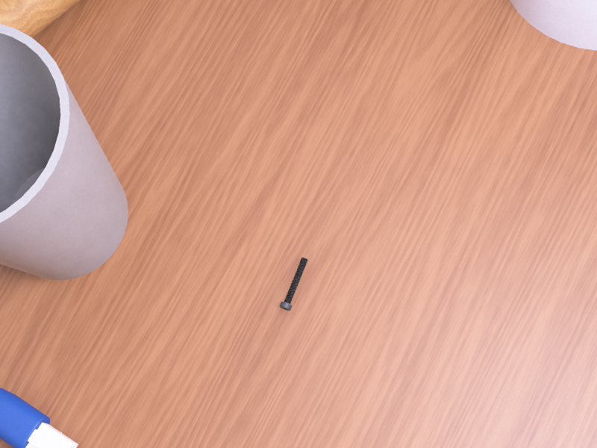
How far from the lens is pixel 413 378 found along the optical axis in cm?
38.2

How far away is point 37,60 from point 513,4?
19.8cm

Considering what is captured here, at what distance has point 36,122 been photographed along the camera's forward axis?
395 millimetres

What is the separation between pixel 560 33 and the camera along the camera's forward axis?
1.335 feet

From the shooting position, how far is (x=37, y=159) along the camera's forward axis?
419 mm

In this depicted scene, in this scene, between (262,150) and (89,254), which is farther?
(262,150)

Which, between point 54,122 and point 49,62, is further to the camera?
point 54,122

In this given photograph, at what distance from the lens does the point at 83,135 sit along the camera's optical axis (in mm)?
342

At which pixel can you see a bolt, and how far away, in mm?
(294, 285), 395 mm

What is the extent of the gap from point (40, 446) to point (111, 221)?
8.9cm

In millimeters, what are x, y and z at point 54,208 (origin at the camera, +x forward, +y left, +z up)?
(336, 81, 5)

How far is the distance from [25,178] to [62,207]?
0.091 meters

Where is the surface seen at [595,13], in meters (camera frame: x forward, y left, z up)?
(0.383, -0.113, 0.080)

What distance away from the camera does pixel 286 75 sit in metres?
0.427

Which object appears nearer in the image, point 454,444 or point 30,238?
point 30,238

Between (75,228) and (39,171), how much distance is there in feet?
0.240

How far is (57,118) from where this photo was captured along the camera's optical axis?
15.25 inches

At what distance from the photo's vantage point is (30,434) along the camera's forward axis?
1.262 ft
